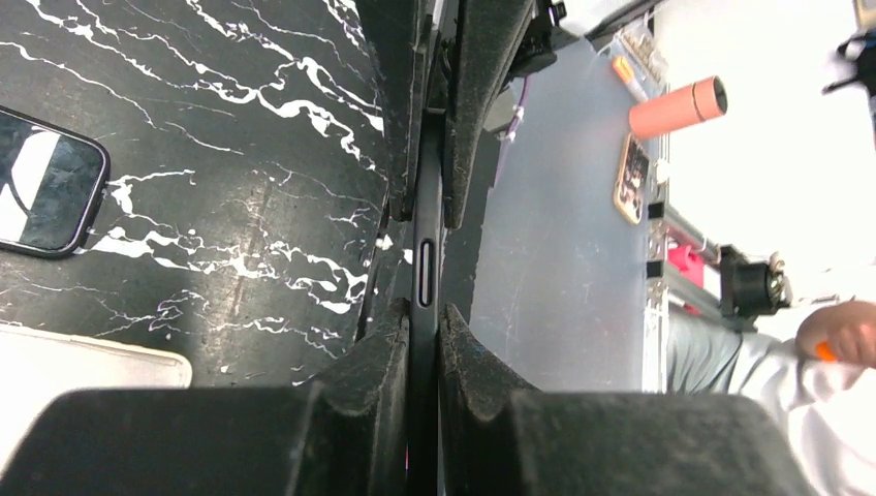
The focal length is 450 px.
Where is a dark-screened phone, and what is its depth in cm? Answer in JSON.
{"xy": [43, 182], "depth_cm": 25.3}
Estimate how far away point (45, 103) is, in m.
0.267
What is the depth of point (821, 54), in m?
2.014
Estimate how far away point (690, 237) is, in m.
0.842
